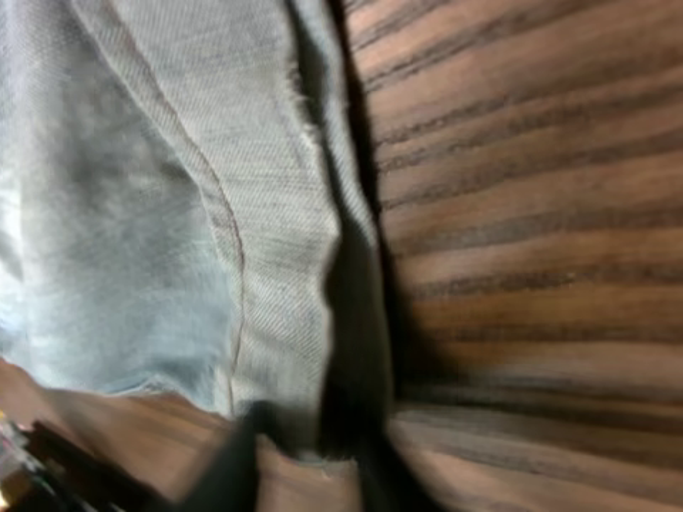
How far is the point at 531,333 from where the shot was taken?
0.070 metres

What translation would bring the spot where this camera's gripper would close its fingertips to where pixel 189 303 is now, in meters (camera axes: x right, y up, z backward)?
(-0.032, 0.023, -0.017)

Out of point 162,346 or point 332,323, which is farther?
point 162,346

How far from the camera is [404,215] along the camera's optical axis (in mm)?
71

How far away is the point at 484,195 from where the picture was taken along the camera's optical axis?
0.063m

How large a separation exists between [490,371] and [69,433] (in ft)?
1.461

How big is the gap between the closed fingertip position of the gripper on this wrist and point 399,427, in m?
0.019

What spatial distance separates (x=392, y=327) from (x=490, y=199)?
0.033 m

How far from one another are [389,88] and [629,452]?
0.211 ft

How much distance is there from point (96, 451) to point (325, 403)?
0.355 meters

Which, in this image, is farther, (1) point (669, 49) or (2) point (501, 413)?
(2) point (501, 413)

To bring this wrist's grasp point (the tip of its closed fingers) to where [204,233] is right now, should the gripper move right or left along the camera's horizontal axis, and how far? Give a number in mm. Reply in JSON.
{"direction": "left", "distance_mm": 24}

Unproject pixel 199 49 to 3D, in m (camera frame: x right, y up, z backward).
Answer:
(-0.023, 0.033, -0.073)

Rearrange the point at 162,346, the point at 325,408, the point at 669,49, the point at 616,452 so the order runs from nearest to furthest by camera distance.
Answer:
the point at 669,49 → the point at 616,452 → the point at 325,408 → the point at 162,346

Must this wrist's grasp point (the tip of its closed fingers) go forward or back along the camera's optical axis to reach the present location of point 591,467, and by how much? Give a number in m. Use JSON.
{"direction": "back", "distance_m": 0.018}

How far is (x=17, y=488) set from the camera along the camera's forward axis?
0.394 meters

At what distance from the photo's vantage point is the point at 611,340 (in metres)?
0.063

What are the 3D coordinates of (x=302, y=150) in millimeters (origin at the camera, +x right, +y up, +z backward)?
(-6, 16, -72)

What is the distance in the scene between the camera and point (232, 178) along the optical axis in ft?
0.267

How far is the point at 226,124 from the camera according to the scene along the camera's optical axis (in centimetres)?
7.7

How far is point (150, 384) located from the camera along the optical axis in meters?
0.144

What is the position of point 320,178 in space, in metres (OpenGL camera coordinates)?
(-0.003, 0.012, -0.073)

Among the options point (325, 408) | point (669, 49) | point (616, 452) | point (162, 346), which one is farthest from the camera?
point (162, 346)

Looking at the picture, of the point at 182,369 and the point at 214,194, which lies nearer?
the point at 214,194

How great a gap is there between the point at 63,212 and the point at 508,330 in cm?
10.2

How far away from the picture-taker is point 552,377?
0.236ft

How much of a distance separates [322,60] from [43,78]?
2.53 inches
